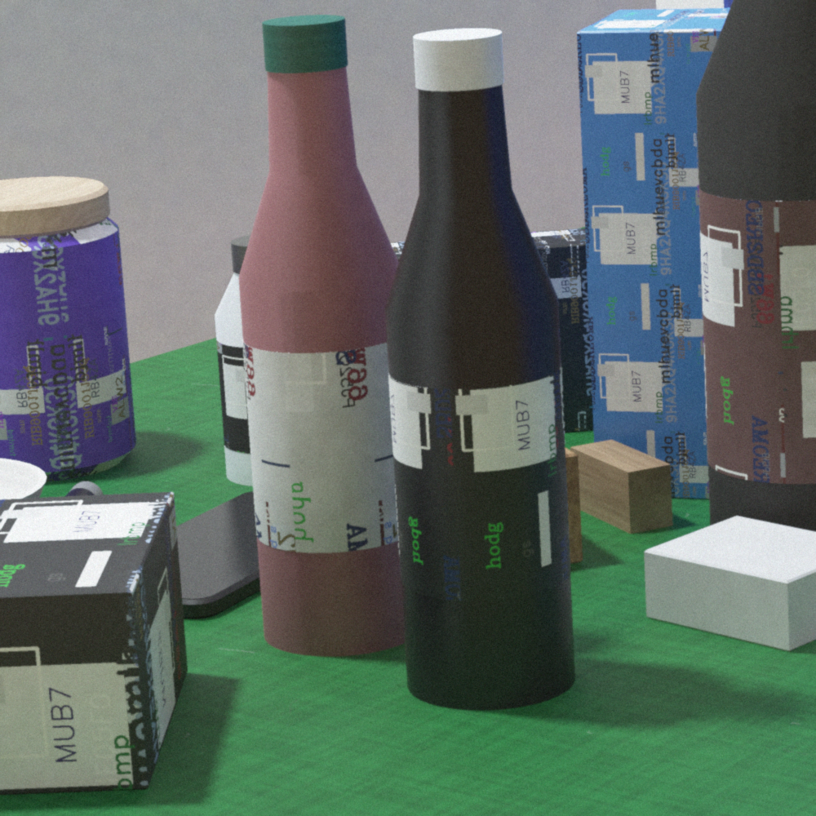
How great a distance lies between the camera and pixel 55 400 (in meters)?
1.34

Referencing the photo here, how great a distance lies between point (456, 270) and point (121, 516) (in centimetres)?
15.0

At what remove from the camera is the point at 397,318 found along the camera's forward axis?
101.3 centimetres

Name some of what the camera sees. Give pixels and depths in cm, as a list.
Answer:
- block (624, 486): 122.6 cm

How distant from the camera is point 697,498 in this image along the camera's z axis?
1.27m

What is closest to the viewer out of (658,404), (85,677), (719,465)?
(85,677)

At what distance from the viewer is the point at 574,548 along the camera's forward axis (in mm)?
1190

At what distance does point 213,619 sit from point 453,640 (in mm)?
150

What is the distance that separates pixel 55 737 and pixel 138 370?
60.5 centimetres

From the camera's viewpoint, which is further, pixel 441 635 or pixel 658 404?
pixel 658 404

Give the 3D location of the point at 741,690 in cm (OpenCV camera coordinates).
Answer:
(11.6, 9.9, 103.7)

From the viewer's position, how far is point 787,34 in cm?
111.0

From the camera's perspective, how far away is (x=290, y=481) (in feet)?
3.56

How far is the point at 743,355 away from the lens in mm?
1138

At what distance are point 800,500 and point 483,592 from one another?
176mm

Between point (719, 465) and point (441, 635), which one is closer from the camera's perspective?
point (441, 635)

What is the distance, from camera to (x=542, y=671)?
1.03 meters

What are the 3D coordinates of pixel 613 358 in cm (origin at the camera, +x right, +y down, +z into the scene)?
(8.7, -2.1, 126.6)
